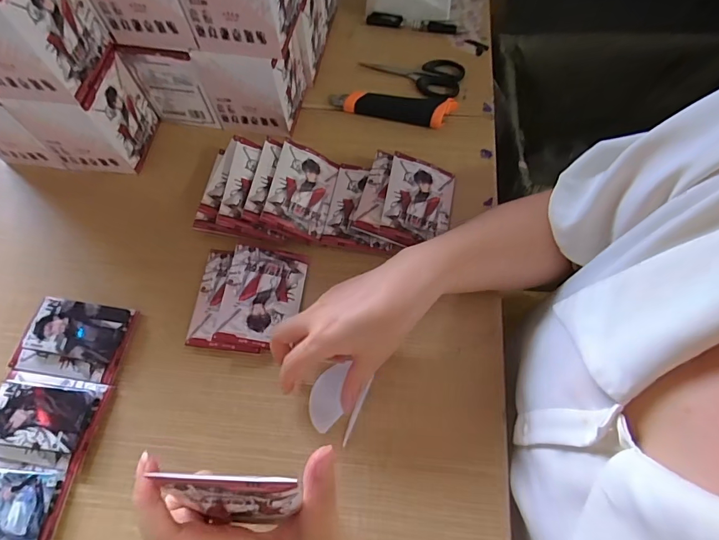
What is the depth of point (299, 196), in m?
0.449
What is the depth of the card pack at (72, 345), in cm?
41.2
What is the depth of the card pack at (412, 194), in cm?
45.2
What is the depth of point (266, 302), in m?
0.412
